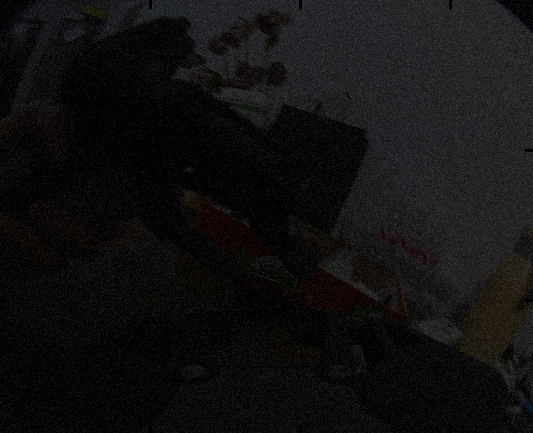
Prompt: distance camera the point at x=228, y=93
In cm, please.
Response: ~45.5cm.

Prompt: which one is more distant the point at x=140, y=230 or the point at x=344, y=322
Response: The point at x=140, y=230.

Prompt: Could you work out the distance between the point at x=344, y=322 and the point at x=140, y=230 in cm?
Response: ~35.4cm.

